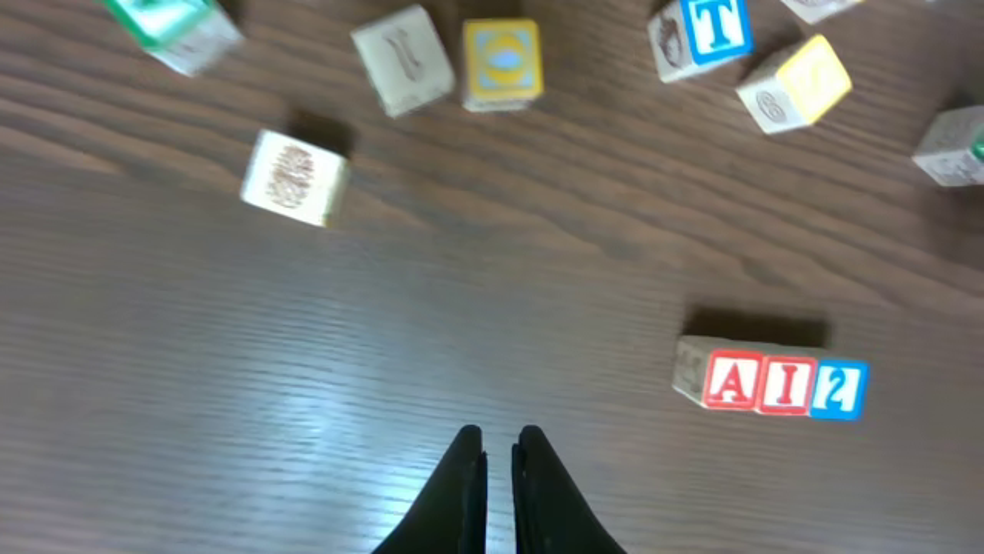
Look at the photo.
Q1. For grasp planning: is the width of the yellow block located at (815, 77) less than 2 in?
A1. Yes.

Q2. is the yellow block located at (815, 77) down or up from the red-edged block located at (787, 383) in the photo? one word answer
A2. up

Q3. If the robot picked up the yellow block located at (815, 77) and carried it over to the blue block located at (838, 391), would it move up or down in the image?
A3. down

